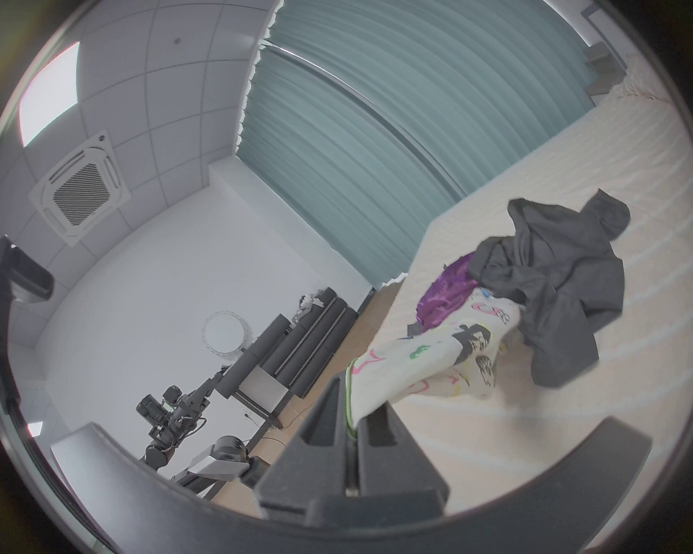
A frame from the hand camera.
Input: Determine whether the spot at 389,295 is located at a distance greater than 4 meters from the camera. (Y/N)
Output: N
Input: The spot at 454,246 is how far from the camera, in metres?
Output: It's about 0.72 meters away.
Input: is the spot at 287,279 nearer to camera compared to the spot at 343,192
(Y/N)
Output: N
Input: is the spot at 196,369 closer than 0.68 meters to the camera
(Y/N)
Output: N
Input: Where along the depth axis is the spot at 283,396, counting from the camera, in metres?
Output: It's about 1.81 meters away.
Input: I'd like to know the distance between the spot at 389,295 and the spot at 283,396. Use metres.
Output: I get 1.68 meters.
Input: what is distance between the spot at 287,279 and the spot at 454,246
Use metres.
Output: roughly 2.06 meters
